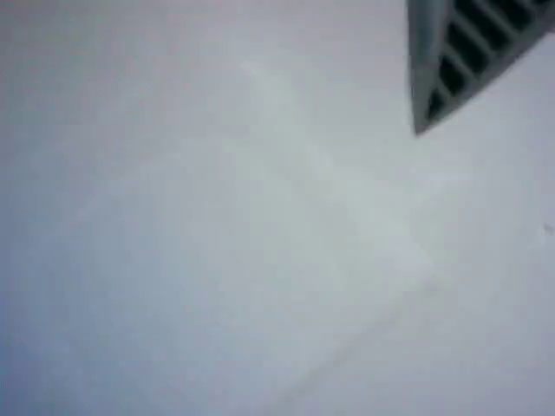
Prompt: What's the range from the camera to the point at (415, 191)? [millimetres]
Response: 182 millimetres

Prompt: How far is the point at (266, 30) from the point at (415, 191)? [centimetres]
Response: 9.7 centimetres

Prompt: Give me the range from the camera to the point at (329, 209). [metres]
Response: 0.185 metres

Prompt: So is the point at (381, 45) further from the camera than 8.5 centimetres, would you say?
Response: yep

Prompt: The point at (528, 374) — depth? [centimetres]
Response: 22.4 centimetres

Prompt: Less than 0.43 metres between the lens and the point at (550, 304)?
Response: yep

